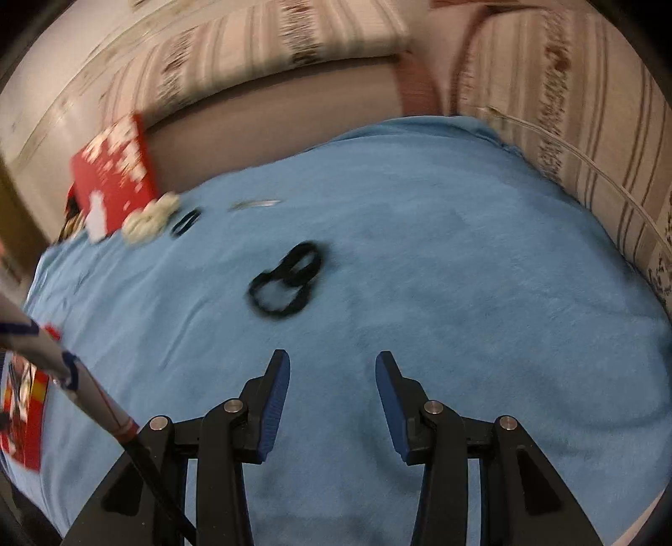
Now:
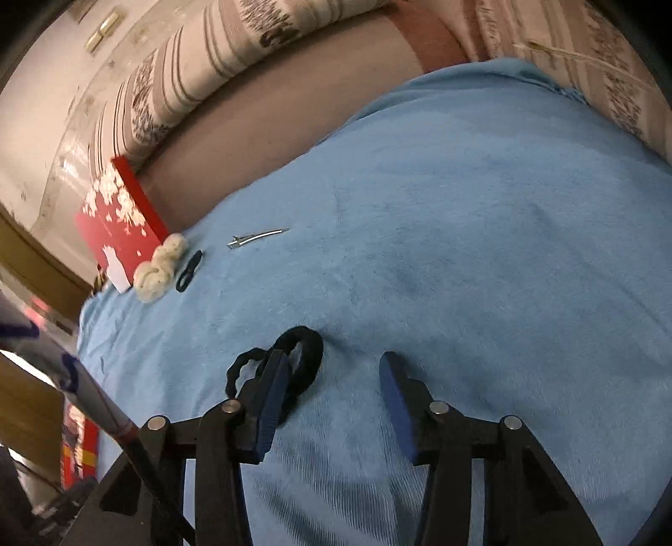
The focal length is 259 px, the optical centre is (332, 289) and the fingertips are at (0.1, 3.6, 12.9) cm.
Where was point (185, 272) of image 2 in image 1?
[182, 223]
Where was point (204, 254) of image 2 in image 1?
[202, 211]
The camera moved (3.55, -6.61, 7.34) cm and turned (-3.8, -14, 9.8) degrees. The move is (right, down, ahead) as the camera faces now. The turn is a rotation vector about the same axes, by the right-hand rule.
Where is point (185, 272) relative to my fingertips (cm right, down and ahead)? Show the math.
In image 1: (182, 223)
Lens distortion: too large to triangulate
Estimated depth ≈ 30.4 cm
Right of the camera ≈ -19.4 cm
Down from the camera ≈ -2.3 cm
From the fingertips = (right, down, depth) - fingertips = (-19.4, -2.3, 30.4) - (0.1, 3.6, 12.9) = (-19.5, -5.9, 17.5) cm
Between the fingers? no
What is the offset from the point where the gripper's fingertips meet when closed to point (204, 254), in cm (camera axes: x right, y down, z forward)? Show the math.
In image 1: (202, 211)
Lens distortion: too large to triangulate
Estimated depth ≈ 30.9 cm
Right of the camera ≈ -16.8 cm
Down from the camera ≈ -4.7 cm
From the fingertips = (right, down, depth) - fingertips = (-16.8, -4.7, 30.9) - (0.1, 3.6, 12.9) = (-16.9, -8.3, 18.0) cm
Between the fingers? no
